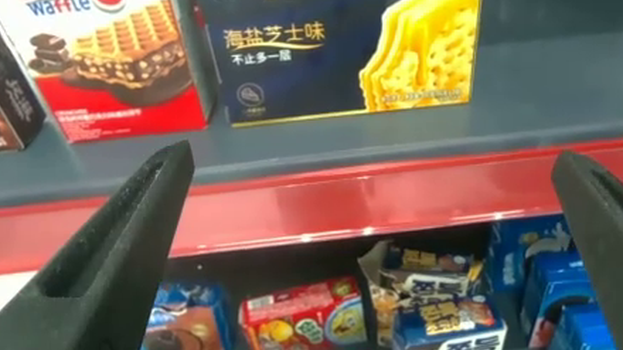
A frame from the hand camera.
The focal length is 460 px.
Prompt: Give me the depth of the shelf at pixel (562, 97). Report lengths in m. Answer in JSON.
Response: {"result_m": 0.290}

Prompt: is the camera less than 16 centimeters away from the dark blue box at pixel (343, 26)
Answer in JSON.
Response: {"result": false}

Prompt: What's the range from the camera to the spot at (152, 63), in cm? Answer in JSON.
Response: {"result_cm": 27.6}

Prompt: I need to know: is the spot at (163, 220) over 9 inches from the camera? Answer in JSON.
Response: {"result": false}

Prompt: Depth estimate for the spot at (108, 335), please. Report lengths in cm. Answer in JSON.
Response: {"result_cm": 8.2}

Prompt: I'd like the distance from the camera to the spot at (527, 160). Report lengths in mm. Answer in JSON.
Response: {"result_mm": 256}

